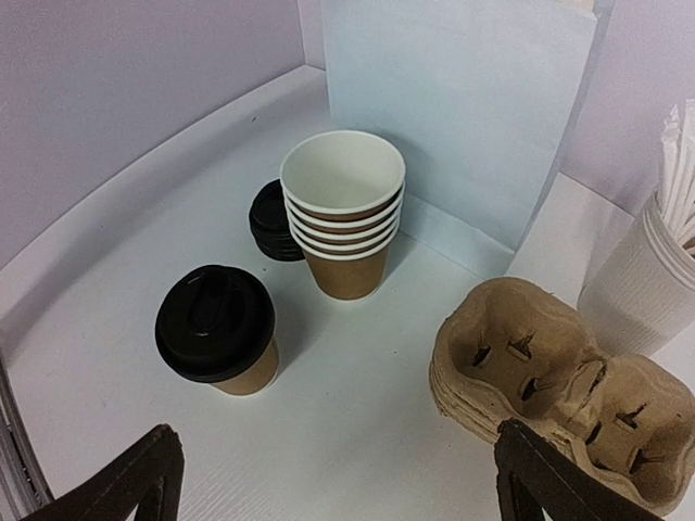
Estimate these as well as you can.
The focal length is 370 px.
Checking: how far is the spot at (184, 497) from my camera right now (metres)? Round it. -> about 0.25 m
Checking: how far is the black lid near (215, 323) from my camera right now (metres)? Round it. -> about 0.23 m
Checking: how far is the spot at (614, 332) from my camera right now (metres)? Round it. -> about 0.27 m
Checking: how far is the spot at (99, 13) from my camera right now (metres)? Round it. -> about 0.36 m
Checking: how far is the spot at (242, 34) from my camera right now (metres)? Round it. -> about 0.55 m
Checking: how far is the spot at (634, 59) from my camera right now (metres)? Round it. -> about 0.29 m
